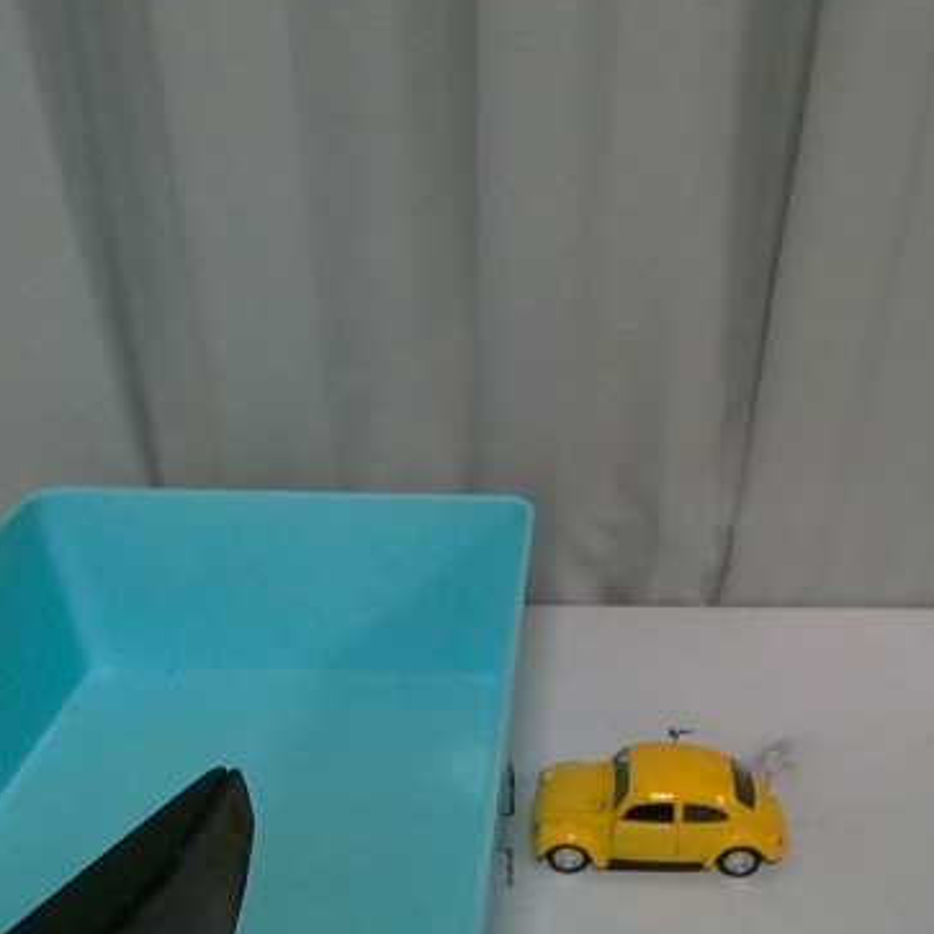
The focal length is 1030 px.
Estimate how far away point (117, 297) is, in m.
0.475
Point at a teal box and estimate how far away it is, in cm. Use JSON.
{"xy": [129, 641], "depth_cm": 52.6}
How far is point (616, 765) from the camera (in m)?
0.435
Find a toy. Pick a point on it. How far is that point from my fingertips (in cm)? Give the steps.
Where the fingertips would meet: at (645, 777), depth ~ 10.2 cm
Toy: at (667, 804), depth ~ 40.8 cm
Ahead = object depth - fingertip depth = 40.8 - 10.2 = 30.6 cm
Right of the fingertips ~ 3.6 cm
Down from the fingertips ~ 7.5 cm
Distance = sqrt(ahead**2 + right**2 + down**2) = sqrt(30.6**2 + 3.6**2 + 7.5**2) = 31.7 cm
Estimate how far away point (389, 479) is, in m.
0.534
